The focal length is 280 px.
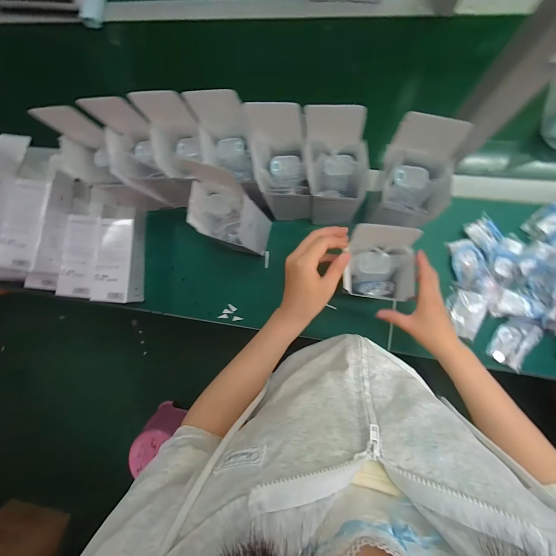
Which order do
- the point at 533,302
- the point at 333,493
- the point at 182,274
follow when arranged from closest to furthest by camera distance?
1. the point at 333,493
2. the point at 533,302
3. the point at 182,274

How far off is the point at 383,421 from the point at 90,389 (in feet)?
6.645

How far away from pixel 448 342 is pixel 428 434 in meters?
0.206

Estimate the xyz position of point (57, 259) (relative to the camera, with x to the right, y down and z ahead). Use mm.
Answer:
(-435, -37, 556)

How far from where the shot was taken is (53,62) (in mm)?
1151

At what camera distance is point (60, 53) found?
113.4cm

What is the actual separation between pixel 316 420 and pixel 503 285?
17.34 inches

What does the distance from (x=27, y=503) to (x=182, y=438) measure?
1854mm

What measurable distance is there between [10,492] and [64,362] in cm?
63.0

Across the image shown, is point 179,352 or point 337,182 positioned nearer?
point 337,182

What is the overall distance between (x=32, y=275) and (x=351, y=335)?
24.29 inches

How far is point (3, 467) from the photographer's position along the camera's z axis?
1.436 m

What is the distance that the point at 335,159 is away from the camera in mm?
389

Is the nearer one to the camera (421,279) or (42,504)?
(421,279)

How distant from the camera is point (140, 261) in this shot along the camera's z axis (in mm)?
598

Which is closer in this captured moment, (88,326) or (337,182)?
(337,182)

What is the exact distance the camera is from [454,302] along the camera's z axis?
0.502 metres

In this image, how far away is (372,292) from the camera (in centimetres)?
41.9

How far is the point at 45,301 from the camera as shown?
1.518 meters

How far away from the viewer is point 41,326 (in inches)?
61.70

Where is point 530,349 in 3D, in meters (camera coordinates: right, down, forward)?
(0.424, 0.121, 0.473)

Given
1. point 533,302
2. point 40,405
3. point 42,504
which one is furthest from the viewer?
point 40,405

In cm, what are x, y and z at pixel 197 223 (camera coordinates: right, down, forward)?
(-11.6, -7.9, 40.9)
